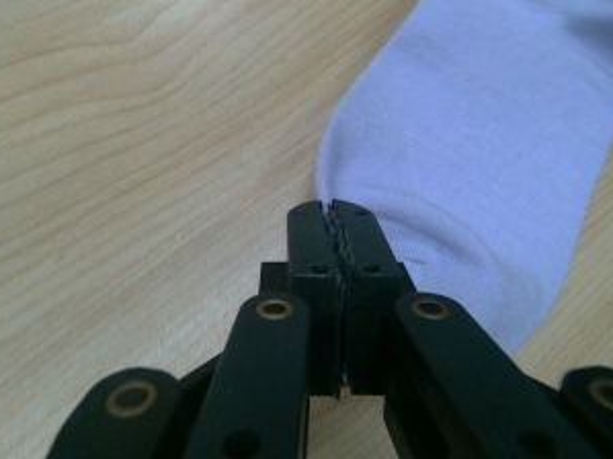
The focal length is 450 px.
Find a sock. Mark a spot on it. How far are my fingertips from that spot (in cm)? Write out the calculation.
Where the fingertips would meet: at (319, 242), depth ≈ 11.4 cm
Sock: at (484, 107), depth ≈ 14.3 cm
Ahead = object depth − fingertip depth = 14.3 − 11.4 = 2.9 cm
Right of the fingertips ≈ 5.6 cm
Down from the fingertips ≈ -4.2 cm
Straight-line distance = √(ahead² + right² + down²) = √(2.9² + 5.6² + (-4.2)²) = 7.6 cm
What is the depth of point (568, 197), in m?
0.127
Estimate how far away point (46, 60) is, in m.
0.150
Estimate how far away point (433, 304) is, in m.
0.073
